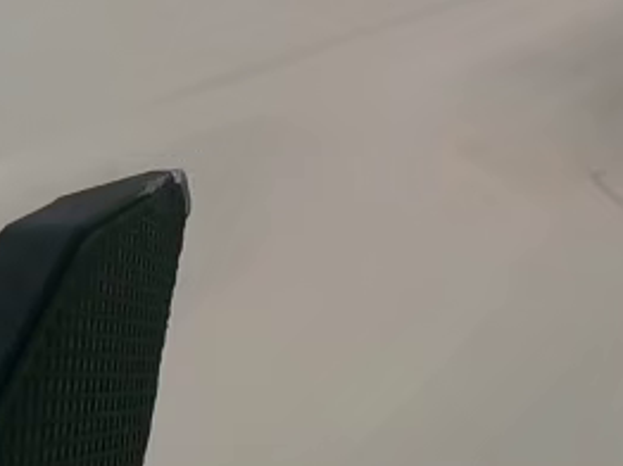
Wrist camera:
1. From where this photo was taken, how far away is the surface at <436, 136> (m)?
Approx. 0.291 metres.
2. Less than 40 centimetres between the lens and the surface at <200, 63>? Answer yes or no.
Yes.
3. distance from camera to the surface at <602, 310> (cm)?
Approx. 23.9 centimetres.
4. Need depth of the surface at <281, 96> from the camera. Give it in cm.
Approx. 31.1 centimetres.
